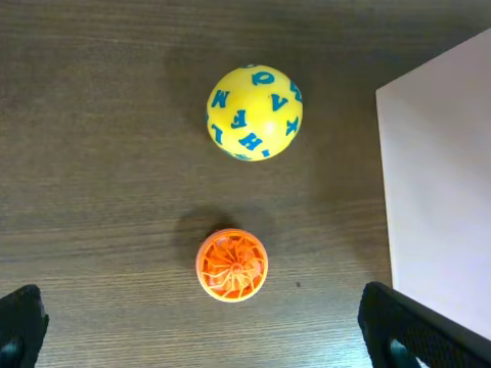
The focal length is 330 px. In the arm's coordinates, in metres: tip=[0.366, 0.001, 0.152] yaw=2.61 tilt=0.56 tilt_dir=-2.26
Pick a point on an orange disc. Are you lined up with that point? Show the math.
Orange disc: pixel (232, 259)
Where the gripper would land: (182, 247)
Error right in the picture: about 0.034 m
Error up in the picture: about -0.005 m
Picture right, in the arm's axes = (cos(yaw), sin(yaw)) = (cos(2.61), sin(2.61)) = (-0.862, 0.507)
Picture up, in the arm's axes = (-sin(yaw), cos(yaw)) = (-0.507, -0.862)
Move = error right * picture right + error up * picture up = 0.034 * (-0.862, 0.507) + (-0.005) * (-0.507, -0.862) = (-0.027, 0.022) m
New position = tip + move = (0.366, 0.001) + (-0.027, 0.022) = (0.339, 0.023) m
Length of the move = sqrt((-0.027)^2 + 0.022^2) = 0.035 m
Lined up (within 0.02 m)? 0.035 >= 0.02, so no
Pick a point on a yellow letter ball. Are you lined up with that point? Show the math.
Yellow letter ball: pixel (256, 98)
Where the gripper would land: (182, 247)
Error right in the picture: about 0.040 m
Error up in the picture: about 0.097 m
Picture right, in the arm's axes = (cos(yaw), sin(yaw)) = (cos(2.61), sin(2.61)) = (-0.862, 0.507)
Picture up, in the arm's axes = (-sin(yaw), cos(yaw)) = (-0.507, -0.862)
Move = error right * picture right + error up * picture up = 0.040 * (-0.862, 0.507) + 0.097 * (-0.507, -0.862) = (-0.084, -0.063) m
New position = tip + move = (0.366, 0.001) + (-0.084, -0.063) = (0.282, -0.062) m
Length of the move = sqrt((-0.084)^2 + (-0.063)^2) = 0.105 m
Lined up (within 0.02 m)? 0.105 >= 0.02, so no
